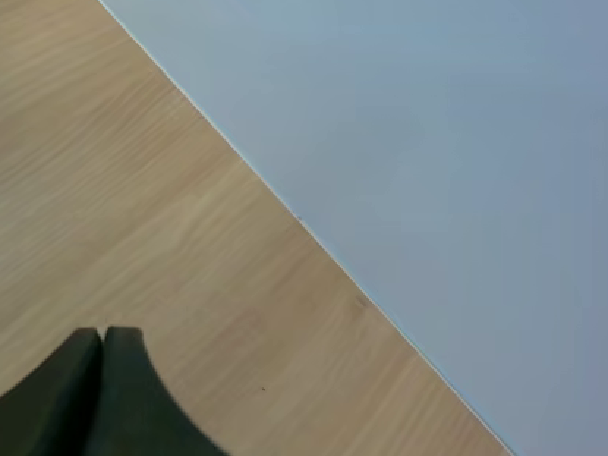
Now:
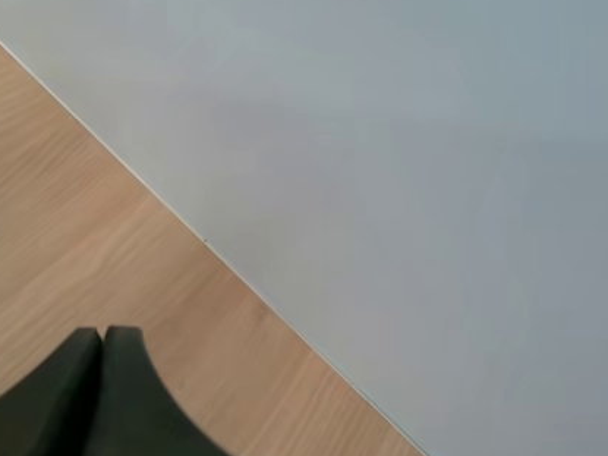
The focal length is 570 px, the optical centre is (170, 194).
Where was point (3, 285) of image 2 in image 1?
[72, 257]
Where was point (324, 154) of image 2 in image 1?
[479, 137]
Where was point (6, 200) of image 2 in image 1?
[78, 159]
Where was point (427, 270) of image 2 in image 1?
[599, 293]
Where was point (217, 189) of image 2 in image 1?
[324, 163]
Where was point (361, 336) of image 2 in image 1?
[483, 349]
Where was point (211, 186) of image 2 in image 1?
[316, 159]
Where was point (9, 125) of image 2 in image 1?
[84, 72]
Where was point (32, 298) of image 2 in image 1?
[103, 274]
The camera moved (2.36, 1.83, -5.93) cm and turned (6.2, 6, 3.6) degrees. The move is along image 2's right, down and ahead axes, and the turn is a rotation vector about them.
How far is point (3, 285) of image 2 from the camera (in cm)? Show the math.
In image 1: (72, 257)
Lens distortion: small
With the camera's turn undone = (72, 257) rotated by (-6.2, -6, -3.6) degrees = (13, 331)
Disparity in y = 331 - 285 = 46 px
Pixels from centre = 331 - 194 = 137 px
Depth = (focal length * move down - pixels from centre * move ahead) / disparity = (570 * 1.83 - 137 * (-5.93)) / 46 = (1043.1 - (-812.41)) / 46 = 1855.51 / 46 = 40.3 cm
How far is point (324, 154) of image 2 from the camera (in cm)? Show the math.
In image 1: (479, 137)
Lens distortion: small
With the camera's turn undone = (479, 137) rotated by (-6.2, -6, -3.6) degrees = (402, 184)
Disparity in x = 402 - 324 = 78 px
Pixels from centre = 402 - 170 = 232 px
Depth = (focal length * move right - pixels from centre * move ahead) / disparity = (570 * 2.36 - 232 * (-5.93)) / 78 = (1345.2 - (-1375.76)) / 78 = 2720.96 / 78 = 34.9 cm
